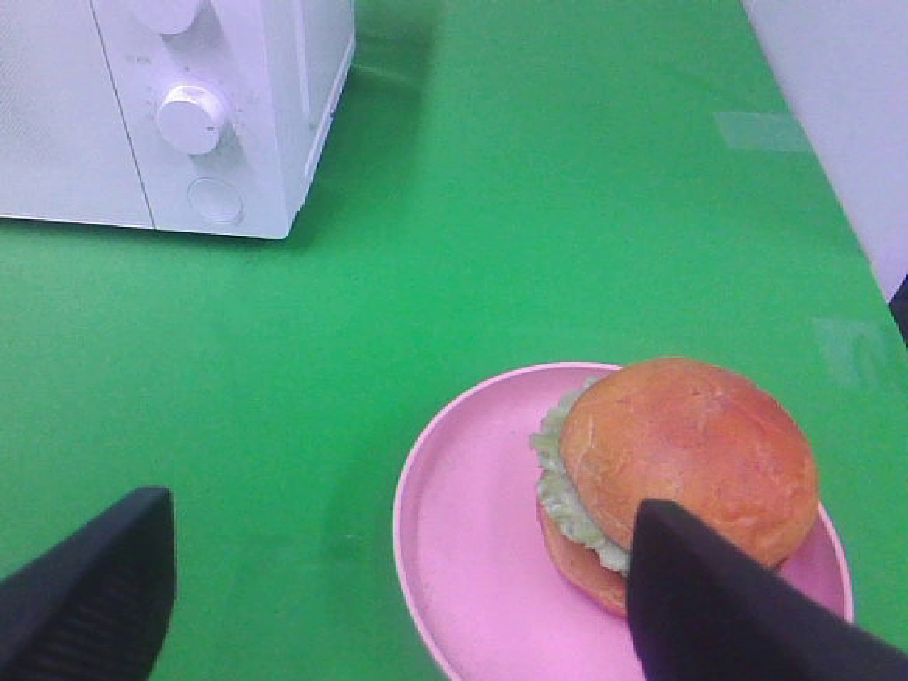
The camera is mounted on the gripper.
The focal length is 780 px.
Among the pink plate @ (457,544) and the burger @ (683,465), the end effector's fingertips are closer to the burger.
